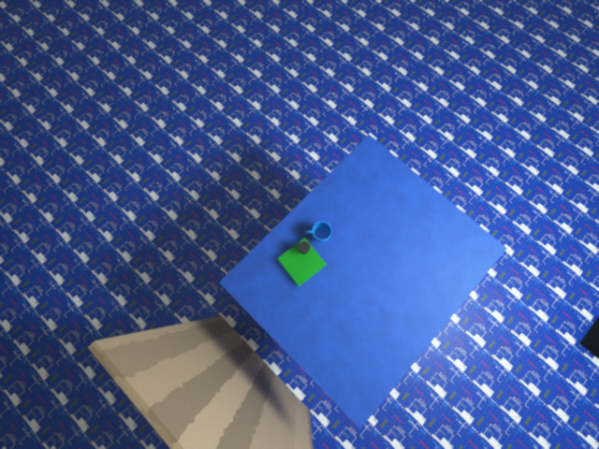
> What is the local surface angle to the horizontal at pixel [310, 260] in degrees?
0
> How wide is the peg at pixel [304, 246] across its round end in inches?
2
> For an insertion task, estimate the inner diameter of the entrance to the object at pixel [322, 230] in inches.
3
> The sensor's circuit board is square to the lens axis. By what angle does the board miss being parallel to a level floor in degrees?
14
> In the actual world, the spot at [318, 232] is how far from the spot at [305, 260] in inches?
5
